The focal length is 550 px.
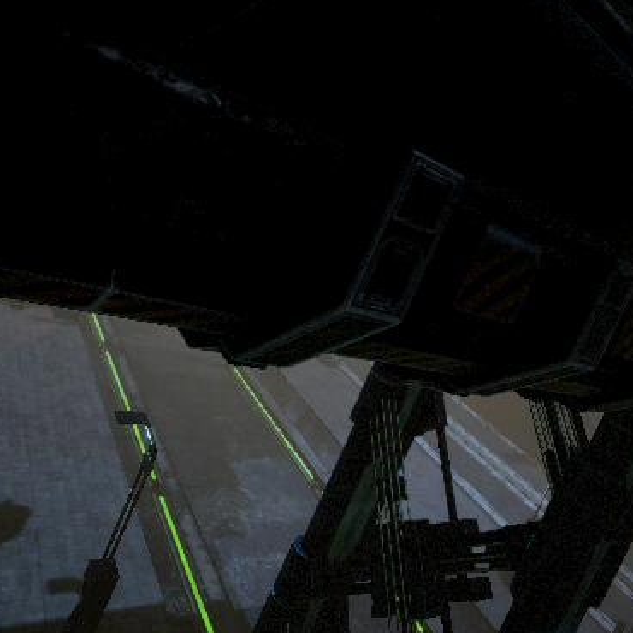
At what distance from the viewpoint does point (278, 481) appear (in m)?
23.4

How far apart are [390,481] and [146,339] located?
26277 mm

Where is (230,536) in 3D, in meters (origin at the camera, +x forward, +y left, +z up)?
(19.50, 2.61, -6.85)

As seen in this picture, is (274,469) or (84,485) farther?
(274,469)

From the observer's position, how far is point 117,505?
17156mm

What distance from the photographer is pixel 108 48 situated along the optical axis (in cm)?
119

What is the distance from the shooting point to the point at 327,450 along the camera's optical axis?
26025 mm

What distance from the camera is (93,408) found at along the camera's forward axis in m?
21.0

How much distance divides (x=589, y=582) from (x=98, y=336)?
26.7 metres

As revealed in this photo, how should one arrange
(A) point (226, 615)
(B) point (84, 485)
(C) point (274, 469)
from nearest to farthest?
(A) point (226, 615)
(B) point (84, 485)
(C) point (274, 469)

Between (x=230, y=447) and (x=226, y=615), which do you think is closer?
(x=226, y=615)

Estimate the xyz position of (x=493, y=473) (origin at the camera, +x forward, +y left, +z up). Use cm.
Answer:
(2956, -946, -794)

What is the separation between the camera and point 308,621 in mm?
7766

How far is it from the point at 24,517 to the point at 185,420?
953 centimetres

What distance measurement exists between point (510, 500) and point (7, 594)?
21304 mm

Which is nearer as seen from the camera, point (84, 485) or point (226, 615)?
point (226, 615)

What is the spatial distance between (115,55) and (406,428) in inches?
251

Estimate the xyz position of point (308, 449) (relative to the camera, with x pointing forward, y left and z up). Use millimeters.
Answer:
(25090, 135, -5469)

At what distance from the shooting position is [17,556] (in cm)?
1448

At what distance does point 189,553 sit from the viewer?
56.0ft

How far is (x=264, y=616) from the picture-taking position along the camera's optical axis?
7.46 meters

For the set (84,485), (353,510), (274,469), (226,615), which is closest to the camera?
(353,510)

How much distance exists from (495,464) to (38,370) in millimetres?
22635
